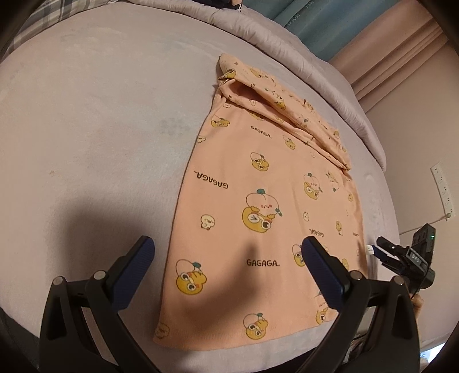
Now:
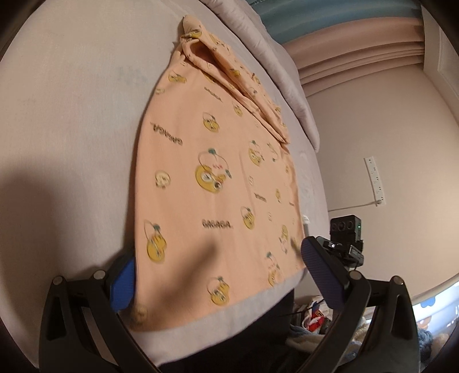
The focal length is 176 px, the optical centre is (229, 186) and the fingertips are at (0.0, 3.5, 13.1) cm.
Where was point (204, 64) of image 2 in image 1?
[247, 102]
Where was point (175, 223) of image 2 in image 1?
[219, 262]
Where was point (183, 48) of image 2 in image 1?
[222, 90]
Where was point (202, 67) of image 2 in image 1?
[246, 106]
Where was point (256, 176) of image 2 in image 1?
[313, 210]
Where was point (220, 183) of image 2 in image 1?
[269, 223]
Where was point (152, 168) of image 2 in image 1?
[196, 212]
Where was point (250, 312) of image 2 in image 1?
[291, 348]
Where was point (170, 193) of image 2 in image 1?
[215, 234]
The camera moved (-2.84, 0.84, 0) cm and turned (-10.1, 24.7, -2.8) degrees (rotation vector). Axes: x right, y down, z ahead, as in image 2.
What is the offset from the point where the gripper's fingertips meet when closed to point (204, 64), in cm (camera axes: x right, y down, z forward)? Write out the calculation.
In image 1: (247, 102)
Lens distortion: too large to triangulate
Estimated depth ≈ 20.5 cm
Right of the camera ≈ -3.6 cm
Down from the camera ≈ -17.4 cm
Offset = (right, down, depth) - fingertips = (-3.6, -17.4, 20.5) - (0.0, 3.5, 13.1) = (-3.6, -20.9, 7.4) cm
Between the fingers? no
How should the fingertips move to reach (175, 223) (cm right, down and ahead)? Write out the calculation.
In image 1: (219, 262)
Lens distortion: small
With the camera's turn undone = (219, 262) rotated by (10.1, -24.7, 2.8) degrees = (135, 232)
Shift in x = 135 - 175 = -40 px
Pixels from centre = 135 - 229 = -94 px
Depth = (focal length × move right - pixels from centre × move ahead) / shift = (176 × (-2.84) - (-94) × 0) / (-40) = (-499.84 - 0) / (-40) = -499.84 / (-40) = 12.5 cm
Right of the camera ≈ -4.0 cm
Down from the camera ≈ 2.8 cm
Offset = (right, down, depth) - fingertips = (-4.0, 2.8, 12.5) - (0.0, 3.5, 13.1) = (-4.0, -0.7, -0.6) cm
Between the fingers? maybe
